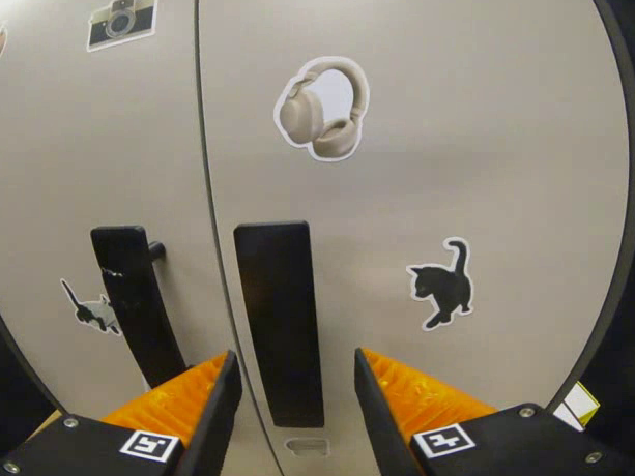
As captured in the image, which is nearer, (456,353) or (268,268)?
(268,268)

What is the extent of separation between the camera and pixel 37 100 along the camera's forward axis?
13.8cm

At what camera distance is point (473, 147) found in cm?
14.3

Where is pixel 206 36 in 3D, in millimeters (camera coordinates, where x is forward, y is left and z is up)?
(128, 54, 112)

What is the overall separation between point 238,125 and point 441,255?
0.123 m

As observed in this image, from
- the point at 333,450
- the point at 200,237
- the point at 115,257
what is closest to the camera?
the point at 115,257

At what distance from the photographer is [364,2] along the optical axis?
0.398 feet

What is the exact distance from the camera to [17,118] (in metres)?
0.139

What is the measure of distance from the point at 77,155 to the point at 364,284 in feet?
0.596

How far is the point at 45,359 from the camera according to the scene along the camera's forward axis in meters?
0.209

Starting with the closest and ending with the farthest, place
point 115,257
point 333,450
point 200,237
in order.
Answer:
point 115,257
point 200,237
point 333,450

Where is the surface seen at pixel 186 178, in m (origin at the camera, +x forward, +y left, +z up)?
(0.153, 0.065, 0.033)

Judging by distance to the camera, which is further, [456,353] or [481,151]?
[456,353]

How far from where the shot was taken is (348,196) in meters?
0.153

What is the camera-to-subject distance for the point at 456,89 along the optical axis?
0.441 feet

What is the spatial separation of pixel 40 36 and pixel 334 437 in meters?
0.389

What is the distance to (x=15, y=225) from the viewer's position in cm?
16.5

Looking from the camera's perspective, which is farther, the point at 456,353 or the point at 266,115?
the point at 456,353

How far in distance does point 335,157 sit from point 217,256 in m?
0.082

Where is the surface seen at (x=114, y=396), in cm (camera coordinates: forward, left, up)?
(21.5, 16.7, -16.2)

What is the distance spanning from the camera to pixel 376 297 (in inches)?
6.68

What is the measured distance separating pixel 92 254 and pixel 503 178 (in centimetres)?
23.9

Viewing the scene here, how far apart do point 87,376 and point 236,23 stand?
0.312 metres
